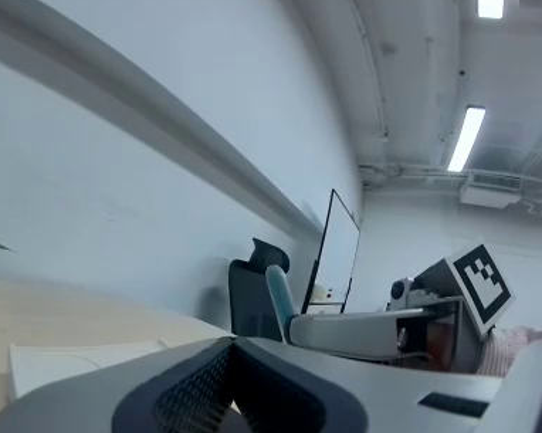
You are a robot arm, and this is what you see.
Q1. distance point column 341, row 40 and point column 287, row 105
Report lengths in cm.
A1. 123.9 centimeters

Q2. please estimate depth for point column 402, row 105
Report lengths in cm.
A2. 243.6 centimeters

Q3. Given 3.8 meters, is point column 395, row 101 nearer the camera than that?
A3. yes

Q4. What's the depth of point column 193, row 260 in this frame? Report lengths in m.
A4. 0.995 meters

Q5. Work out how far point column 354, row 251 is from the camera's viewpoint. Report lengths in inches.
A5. 91.4 inches

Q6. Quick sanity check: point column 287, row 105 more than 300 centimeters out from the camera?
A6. no

